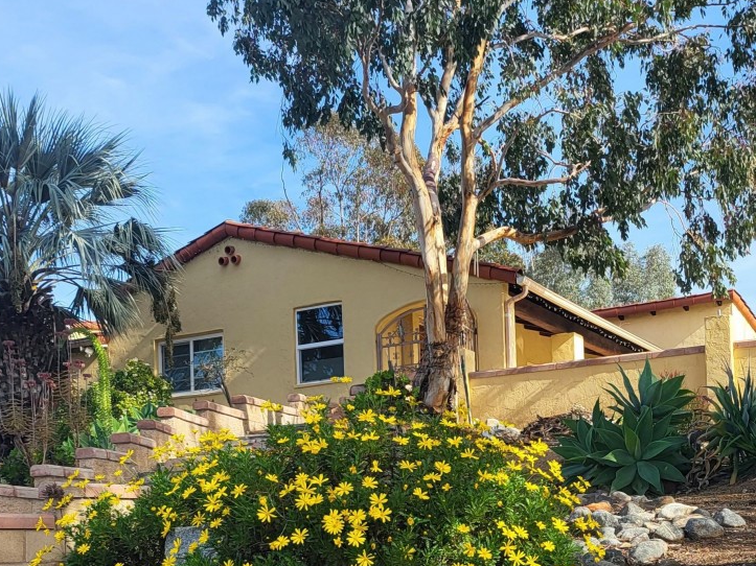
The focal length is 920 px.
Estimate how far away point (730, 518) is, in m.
6.797
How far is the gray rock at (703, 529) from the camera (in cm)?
657.4
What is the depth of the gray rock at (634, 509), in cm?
745.3
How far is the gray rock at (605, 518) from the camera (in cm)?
703.5
